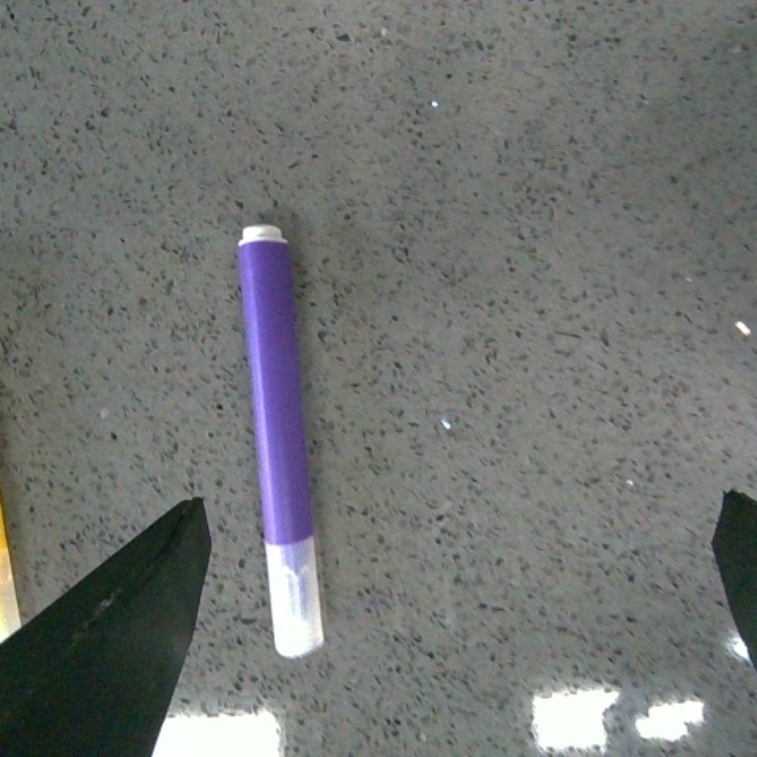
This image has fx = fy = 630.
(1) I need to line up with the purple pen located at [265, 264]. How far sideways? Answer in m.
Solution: Left by 0.047 meters.
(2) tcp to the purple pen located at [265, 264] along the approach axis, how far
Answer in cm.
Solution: 10.5 centimeters.
